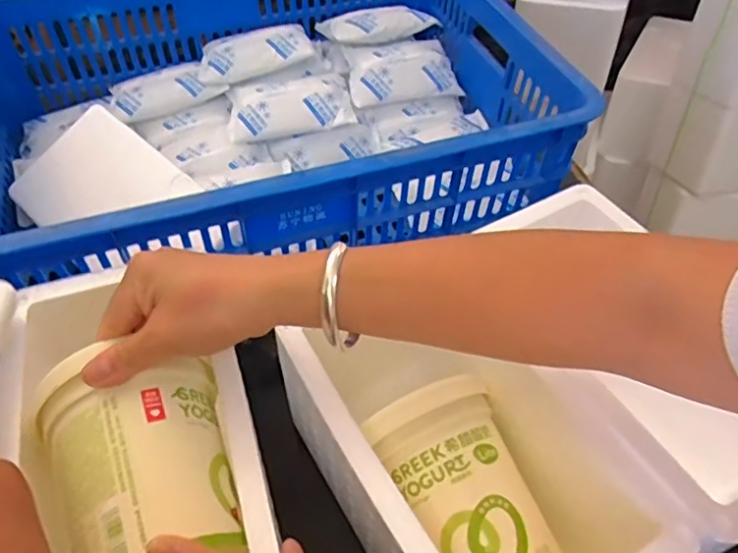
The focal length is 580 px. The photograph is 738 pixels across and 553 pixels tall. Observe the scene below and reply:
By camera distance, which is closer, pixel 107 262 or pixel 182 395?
pixel 182 395

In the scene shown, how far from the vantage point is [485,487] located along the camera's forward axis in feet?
1.292

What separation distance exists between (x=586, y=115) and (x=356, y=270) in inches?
12.30

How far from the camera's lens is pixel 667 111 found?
104.7 cm

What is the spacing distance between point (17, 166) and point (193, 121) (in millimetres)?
211

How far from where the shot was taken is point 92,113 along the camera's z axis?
62.9 cm

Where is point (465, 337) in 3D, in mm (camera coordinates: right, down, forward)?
(53, 34, 327)

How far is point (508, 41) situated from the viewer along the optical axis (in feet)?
2.110

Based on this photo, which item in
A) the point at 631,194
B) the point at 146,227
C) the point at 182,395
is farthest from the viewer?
the point at 631,194

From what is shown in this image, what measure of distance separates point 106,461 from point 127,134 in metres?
0.413

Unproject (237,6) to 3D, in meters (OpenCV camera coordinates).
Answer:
(-0.172, -0.353, 0.742)

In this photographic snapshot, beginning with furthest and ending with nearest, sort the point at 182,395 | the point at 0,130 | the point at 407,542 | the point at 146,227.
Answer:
1. the point at 0,130
2. the point at 146,227
3. the point at 182,395
4. the point at 407,542

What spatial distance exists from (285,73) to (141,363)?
0.477 meters

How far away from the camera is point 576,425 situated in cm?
39.2

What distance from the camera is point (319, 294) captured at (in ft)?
1.091

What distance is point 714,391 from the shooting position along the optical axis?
0.949 feet

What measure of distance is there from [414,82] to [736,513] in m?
0.561

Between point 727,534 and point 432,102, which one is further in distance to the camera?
point 432,102

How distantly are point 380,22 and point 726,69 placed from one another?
54.8 cm

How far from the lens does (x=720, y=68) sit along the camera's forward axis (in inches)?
35.02

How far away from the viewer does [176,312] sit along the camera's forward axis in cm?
32.2

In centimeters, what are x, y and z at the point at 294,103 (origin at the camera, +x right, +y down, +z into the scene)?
(-8.9, -20.7, 68.4)

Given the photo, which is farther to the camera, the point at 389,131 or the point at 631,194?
the point at 631,194
